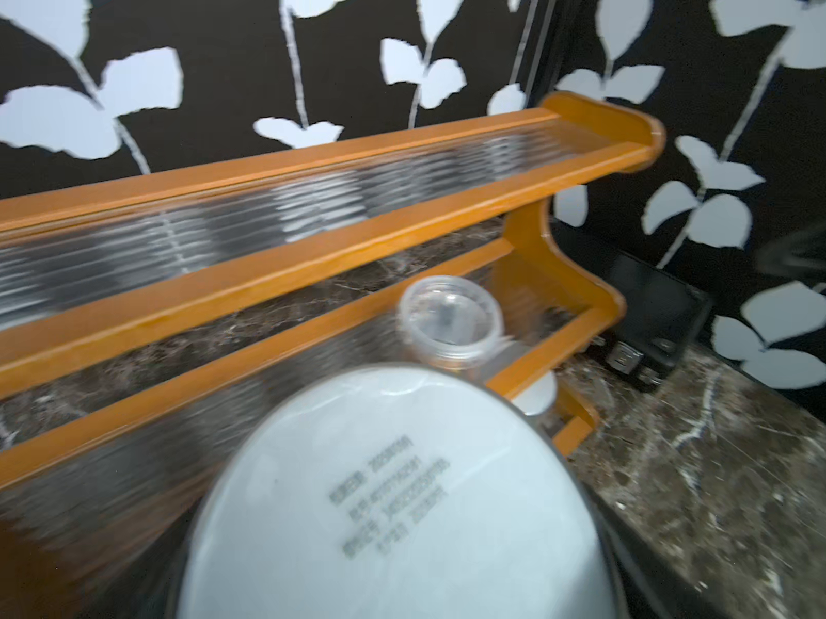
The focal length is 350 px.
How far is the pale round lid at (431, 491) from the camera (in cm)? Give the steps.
True span ~ 7.5 cm
Edge pixels: (212, 491), (578, 491)
Span in the image = 578 - 212 = 366 px
Depth = focal length * true span / span in the image = 350 * 7.5 / 366 = 7.2 cm
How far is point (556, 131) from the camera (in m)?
0.285
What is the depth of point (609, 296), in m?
0.329
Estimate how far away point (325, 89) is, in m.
0.457
